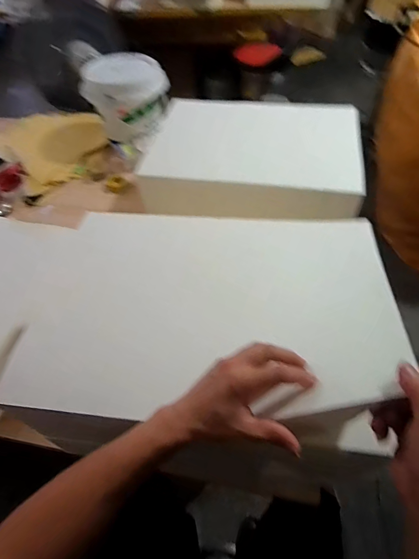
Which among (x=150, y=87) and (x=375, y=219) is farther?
(x=375, y=219)

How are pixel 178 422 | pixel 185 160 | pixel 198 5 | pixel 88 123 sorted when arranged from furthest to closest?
pixel 198 5
pixel 88 123
pixel 185 160
pixel 178 422

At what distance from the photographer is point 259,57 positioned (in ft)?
6.99

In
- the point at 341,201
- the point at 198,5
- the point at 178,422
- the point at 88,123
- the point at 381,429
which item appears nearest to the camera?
the point at 381,429

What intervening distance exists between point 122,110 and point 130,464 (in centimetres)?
110.7

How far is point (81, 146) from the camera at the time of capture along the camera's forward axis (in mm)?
1523

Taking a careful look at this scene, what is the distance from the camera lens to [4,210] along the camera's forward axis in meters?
1.10

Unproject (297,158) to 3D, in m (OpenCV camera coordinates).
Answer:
(0.249, -0.339, 0.973)

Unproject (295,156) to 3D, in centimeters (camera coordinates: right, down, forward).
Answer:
(24.3, -34.5, 97.4)

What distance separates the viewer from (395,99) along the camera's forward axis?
161.5 cm

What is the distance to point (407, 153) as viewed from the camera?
165.1cm

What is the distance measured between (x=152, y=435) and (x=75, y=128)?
1.46 m

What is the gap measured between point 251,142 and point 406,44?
1009mm

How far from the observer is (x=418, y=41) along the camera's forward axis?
4.562 ft

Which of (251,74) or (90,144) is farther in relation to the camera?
(251,74)

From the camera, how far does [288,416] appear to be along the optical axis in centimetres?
37.6

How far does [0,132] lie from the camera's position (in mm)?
1311

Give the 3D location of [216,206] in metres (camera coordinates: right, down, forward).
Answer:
(0.017, -0.186, 0.887)

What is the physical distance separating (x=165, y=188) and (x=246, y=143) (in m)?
0.29

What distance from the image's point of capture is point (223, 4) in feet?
7.30

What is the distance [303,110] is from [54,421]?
0.97 meters

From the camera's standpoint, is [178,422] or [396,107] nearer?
[178,422]

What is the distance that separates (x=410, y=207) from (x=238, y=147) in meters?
1.17
